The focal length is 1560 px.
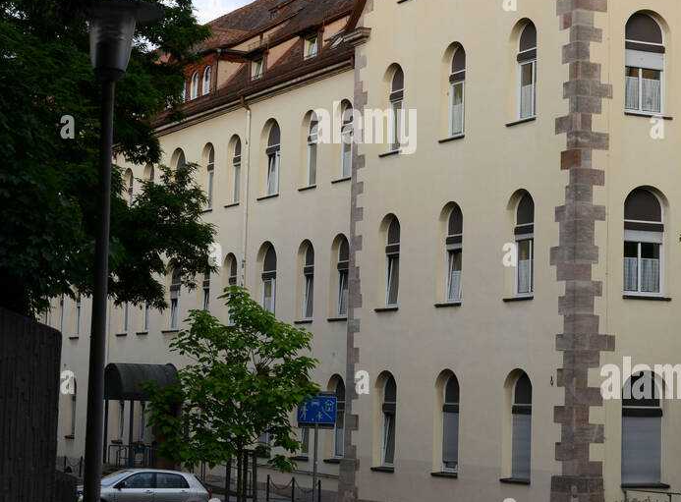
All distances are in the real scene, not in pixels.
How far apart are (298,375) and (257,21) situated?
115 feet

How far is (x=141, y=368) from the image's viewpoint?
4953cm

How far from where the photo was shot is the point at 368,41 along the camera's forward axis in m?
41.1

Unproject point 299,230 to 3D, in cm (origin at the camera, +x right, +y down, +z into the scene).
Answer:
(-123, -62, 4636)

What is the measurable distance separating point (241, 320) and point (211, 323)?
0.59m

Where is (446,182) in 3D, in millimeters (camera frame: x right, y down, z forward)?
(2528, -1637, 37025)

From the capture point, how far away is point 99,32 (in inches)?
528

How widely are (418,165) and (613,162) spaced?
6840 mm

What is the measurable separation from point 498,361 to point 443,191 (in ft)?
16.2

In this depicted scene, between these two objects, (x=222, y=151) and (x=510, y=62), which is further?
(x=222, y=151)

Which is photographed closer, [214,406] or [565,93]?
[214,406]

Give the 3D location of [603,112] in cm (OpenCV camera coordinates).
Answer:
(557, -293, 3275)

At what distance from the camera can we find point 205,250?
3387 cm

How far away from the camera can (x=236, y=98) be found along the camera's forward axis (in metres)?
51.5

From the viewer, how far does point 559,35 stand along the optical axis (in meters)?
33.2

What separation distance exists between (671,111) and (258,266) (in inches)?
738

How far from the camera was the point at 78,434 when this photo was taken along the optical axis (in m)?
62.8

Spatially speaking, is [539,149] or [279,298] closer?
[539,149]

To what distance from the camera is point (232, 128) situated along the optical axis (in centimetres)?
5217

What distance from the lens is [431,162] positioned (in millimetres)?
37724

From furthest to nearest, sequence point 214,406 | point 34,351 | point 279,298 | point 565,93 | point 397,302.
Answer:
point 279,298, point 397,302, point 565,93, point 214,406, point 34,351

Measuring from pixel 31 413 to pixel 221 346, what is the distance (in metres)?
11.6

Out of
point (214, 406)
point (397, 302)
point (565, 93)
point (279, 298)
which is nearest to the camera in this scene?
point (214, 406)
